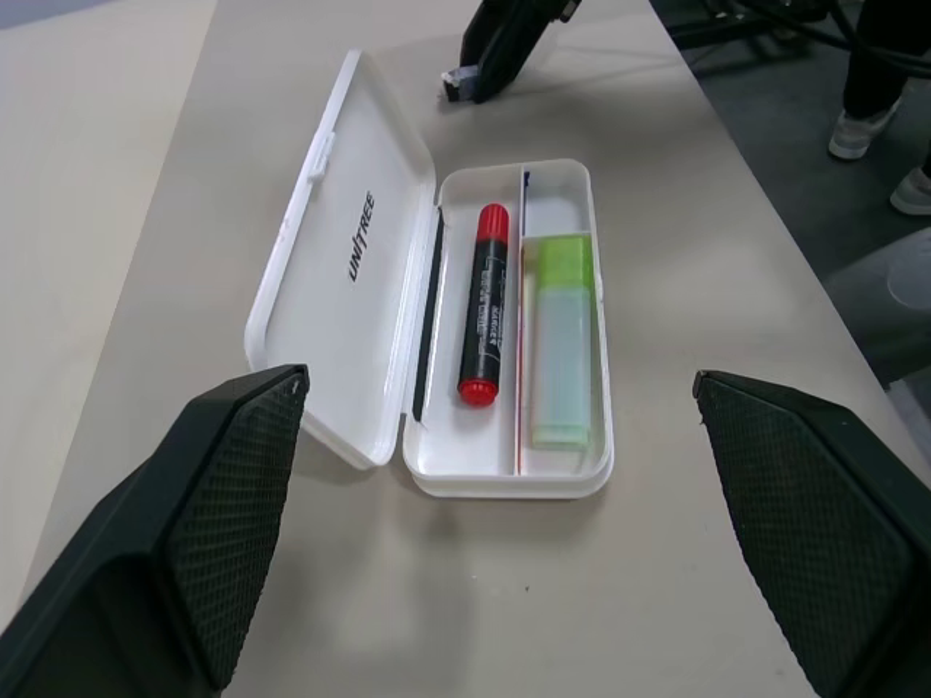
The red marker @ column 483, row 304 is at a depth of 27.7 cm.
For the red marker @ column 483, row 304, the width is 1.7 cm.
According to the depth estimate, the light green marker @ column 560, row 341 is 27.1 cm from the camera.
